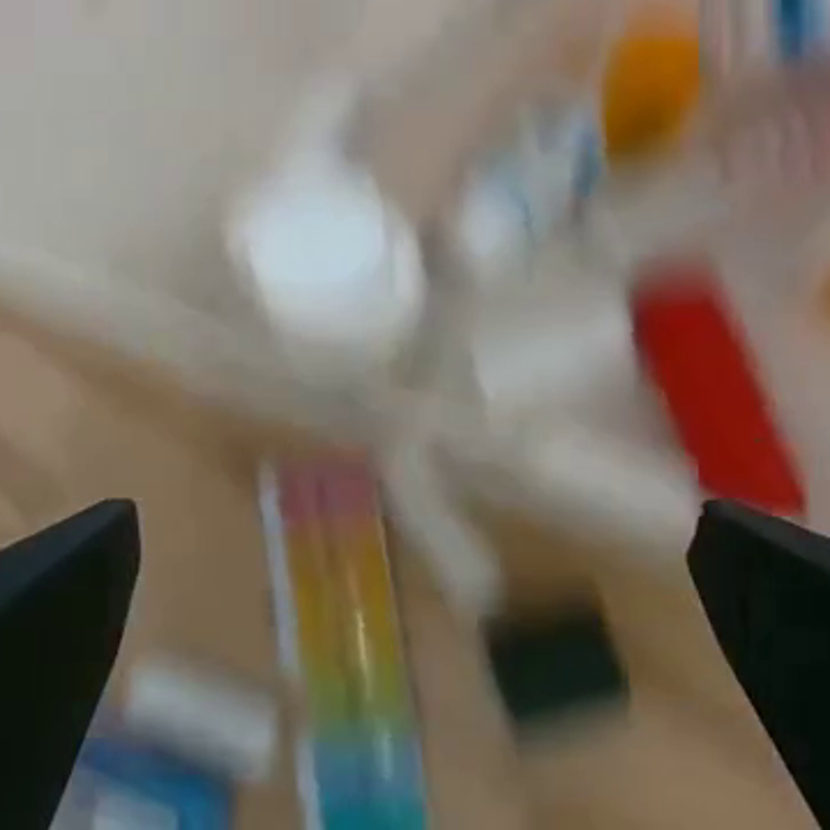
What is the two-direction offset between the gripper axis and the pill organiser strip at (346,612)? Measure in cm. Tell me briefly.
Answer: Go 1.8 centimetres to the left and 15.3 centimetres down.
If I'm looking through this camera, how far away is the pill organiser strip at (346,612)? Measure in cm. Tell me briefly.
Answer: Maybe 34.8 centimetres.
